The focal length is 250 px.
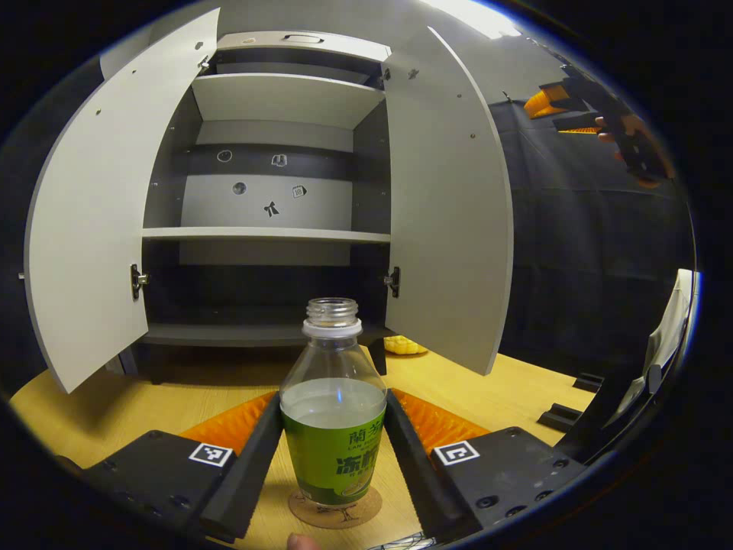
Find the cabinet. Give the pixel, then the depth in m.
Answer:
(272, 237), 0.386 m

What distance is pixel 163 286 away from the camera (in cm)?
38.8

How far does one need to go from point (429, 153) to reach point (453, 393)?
0.487 meters

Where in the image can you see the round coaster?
(335, 510)

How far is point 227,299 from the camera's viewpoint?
0.558 m

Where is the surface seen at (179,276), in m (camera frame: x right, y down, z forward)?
(-0.476, 0.004, 0.495)

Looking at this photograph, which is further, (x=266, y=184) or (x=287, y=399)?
(x=266, y=184)

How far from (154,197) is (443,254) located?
53.2 centimetres

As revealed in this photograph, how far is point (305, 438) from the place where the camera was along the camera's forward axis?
0.315 ft

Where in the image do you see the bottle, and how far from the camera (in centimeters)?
[334,405], 10.0 centimeters

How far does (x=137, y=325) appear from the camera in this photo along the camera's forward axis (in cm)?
24.4

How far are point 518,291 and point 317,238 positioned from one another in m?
1.210

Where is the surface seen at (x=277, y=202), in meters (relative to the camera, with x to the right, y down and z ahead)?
(-0.243, -0.234, 0.622)

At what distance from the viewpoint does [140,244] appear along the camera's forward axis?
26.5 centimetres

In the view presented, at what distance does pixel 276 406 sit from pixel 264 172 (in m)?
0.681

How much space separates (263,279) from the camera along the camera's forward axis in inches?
23.51

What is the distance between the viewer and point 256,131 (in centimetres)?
56.5

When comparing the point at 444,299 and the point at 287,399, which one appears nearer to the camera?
the point at 287,399

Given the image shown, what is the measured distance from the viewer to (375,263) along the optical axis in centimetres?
52.6

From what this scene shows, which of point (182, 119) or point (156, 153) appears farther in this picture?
point (182, 119)

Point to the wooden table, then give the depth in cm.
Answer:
(150, 405), 23.4 cm
